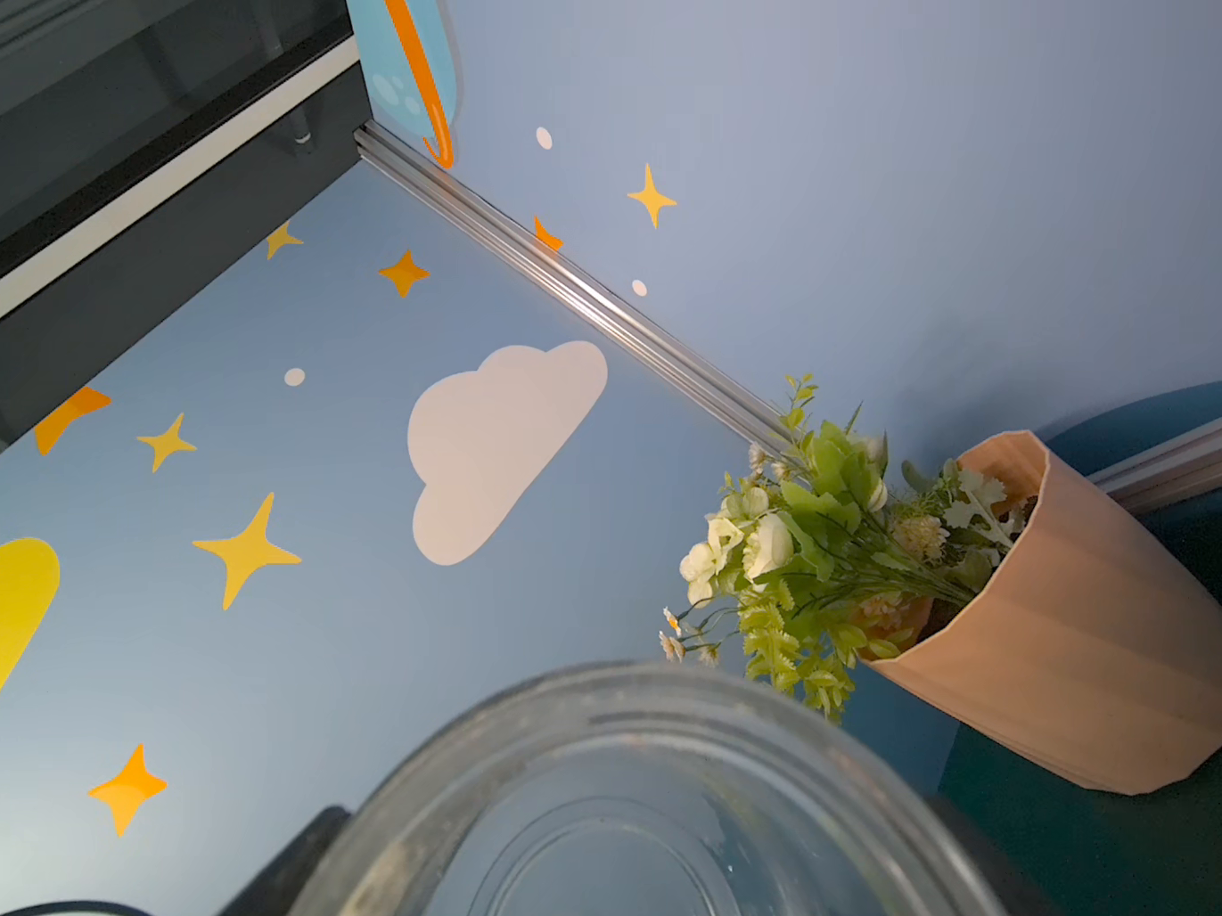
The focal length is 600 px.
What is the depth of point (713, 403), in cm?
70.6
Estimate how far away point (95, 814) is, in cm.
50.1
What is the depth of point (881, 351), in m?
0.556
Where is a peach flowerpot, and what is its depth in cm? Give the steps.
Position in the image: (1093, 662)
Edges: (1009, 748), (1139, 524)
Size in the image = sqrt((1139 - 1009)^2 + (748 - 524)^2) = 259 px
Real size: about 15.8 cm
Depth = focal length * real size / size in the image = 600 * 15.8 / 259 = 36.6 cm
